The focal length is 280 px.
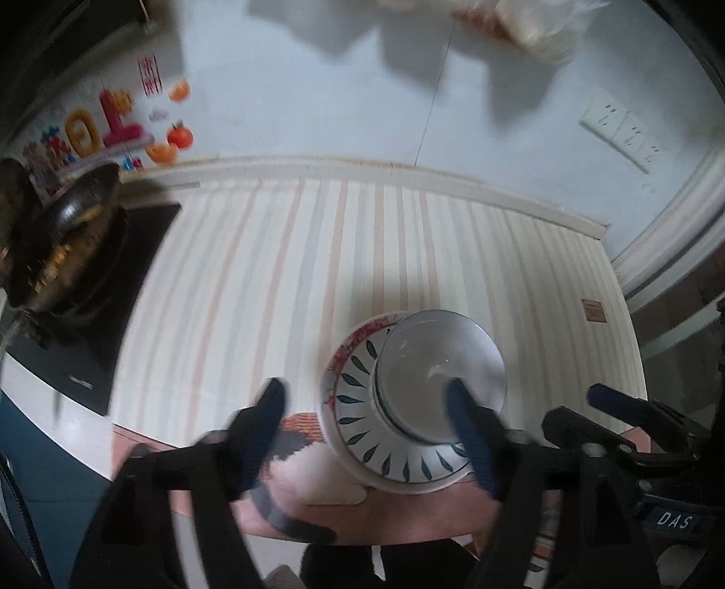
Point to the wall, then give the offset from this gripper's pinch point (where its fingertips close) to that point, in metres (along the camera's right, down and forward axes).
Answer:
[363,91], offset (-0.002, -0.390, 0.231)

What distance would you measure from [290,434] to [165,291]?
0.994ft

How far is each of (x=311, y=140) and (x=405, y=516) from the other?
62.4 centimetres

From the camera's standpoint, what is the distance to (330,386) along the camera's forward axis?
29.4 centimetres

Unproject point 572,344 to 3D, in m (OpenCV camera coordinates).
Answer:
(0.386, 0.072, 0.407)

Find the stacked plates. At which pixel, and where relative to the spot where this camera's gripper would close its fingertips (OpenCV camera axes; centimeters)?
(363,435), offset (-0.1, 10.7, 14.9)

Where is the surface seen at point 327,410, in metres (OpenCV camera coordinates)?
(-0.039, 0.112, 0.281)

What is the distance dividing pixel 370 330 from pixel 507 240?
365 mm

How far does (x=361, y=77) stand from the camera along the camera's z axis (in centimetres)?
33.6

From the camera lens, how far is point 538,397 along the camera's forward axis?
0.358m

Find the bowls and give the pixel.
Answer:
[442,374]

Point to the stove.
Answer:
(104, 295)

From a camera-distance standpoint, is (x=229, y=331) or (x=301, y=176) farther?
(x=301, y=176)

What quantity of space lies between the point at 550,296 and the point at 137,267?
30.43 inches

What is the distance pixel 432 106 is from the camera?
376mm

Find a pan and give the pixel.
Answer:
(59, 236)

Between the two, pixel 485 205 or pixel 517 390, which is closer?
pixel 517 390

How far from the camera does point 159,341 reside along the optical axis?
0.330 metres

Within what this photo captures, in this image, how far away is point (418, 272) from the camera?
1.419 ft

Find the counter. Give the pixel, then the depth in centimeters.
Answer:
[272, 281], 39.7 centimeters

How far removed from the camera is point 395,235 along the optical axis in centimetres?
46.3

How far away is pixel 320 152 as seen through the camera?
0.481m

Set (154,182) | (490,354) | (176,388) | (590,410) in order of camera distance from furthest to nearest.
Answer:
(154,182)
(590,410)
(176,388)
(490,354)
